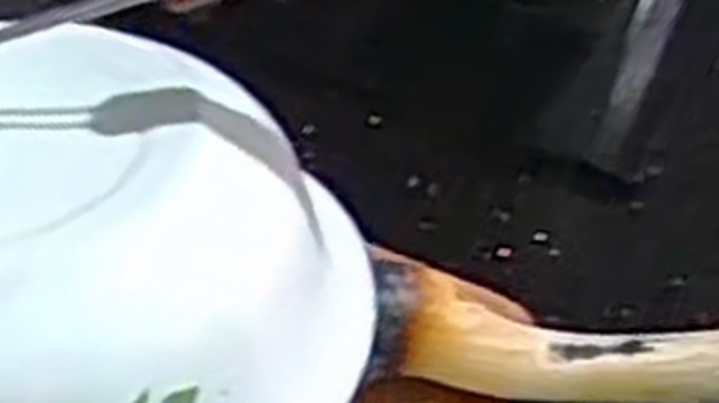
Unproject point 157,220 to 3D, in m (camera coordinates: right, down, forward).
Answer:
(-0.068, 0.006, 0.518)

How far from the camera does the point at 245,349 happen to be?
0.520 meters

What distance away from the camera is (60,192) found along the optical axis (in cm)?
52.2

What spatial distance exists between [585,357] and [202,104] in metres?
0.194

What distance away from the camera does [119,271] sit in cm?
50.4

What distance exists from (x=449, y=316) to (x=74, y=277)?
173 millimetres

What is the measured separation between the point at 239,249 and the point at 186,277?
0.081ft

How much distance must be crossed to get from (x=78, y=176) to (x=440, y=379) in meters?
0.174

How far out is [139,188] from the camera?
0.524m

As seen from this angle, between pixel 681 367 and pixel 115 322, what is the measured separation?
25.9 centimetres

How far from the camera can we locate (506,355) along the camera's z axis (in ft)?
2.041

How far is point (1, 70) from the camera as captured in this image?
22.45 inches

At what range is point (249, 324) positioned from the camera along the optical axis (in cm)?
52.6

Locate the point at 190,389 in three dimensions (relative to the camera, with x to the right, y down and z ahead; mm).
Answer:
(-55, 61, 501)

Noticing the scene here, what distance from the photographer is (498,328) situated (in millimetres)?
624

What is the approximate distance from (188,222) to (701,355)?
0.789 ft

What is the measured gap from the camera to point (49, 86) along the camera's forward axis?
0.571 metres

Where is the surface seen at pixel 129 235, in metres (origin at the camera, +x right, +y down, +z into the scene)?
(-0.076, 0.011, 0.513)
